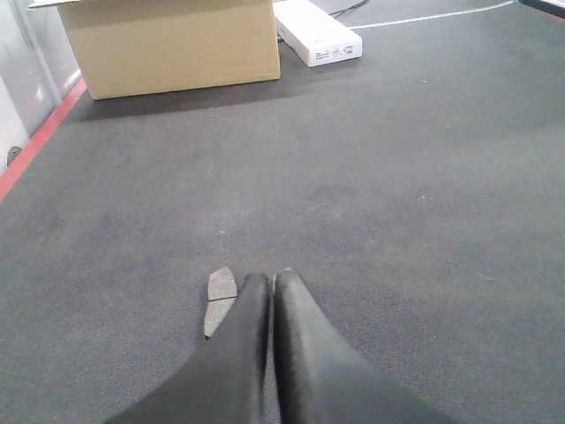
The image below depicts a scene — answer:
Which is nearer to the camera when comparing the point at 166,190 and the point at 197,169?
the point at 166,190

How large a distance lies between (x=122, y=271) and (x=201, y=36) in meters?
0.61

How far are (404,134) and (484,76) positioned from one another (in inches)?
11.87

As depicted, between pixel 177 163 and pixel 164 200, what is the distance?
0.11 meters

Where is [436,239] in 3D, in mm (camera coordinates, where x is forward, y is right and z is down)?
(528, 198, 57)

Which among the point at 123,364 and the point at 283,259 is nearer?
the point at 123,364

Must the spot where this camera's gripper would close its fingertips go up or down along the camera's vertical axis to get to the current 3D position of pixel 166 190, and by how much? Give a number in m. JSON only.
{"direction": "up", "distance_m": 0.033}

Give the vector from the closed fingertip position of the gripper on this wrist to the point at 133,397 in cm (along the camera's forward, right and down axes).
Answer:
(28.5, -12.8, 15.9)

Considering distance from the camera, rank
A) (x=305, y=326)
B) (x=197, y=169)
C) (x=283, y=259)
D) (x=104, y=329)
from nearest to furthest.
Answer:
(x=305, y=326) → (x=104, y=329) → (x=283, y=259) → (x=197, y=169)

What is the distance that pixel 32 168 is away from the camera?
80.7 centimetres

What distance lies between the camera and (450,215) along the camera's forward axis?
562 millimetres

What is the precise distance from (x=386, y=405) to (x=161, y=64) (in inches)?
40.54

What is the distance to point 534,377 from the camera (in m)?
0.38

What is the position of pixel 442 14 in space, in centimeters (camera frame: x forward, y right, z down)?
(132.9, 51.5, -53.7)

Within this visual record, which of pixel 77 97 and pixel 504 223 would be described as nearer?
pixel 504 223

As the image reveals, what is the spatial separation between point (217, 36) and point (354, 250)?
646 millimetres

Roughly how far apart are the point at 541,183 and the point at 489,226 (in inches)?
4.96

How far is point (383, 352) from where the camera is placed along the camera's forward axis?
16.24 inches

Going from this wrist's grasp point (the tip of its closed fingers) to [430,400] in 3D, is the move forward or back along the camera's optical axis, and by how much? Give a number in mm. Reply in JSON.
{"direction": "forward", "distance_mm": 250}

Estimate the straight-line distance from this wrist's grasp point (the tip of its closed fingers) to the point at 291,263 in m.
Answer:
0.41

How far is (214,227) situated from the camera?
600 millimetres

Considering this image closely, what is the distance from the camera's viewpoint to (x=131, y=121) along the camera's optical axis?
93.6cm

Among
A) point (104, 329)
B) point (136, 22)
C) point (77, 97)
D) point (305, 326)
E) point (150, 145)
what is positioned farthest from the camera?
point (77, 97)

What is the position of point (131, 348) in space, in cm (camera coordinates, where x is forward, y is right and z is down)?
(45.0, -14.4, 16.0)

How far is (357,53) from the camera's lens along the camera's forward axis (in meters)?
1.09

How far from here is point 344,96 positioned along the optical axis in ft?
3.00

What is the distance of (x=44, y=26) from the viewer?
3.696 feet
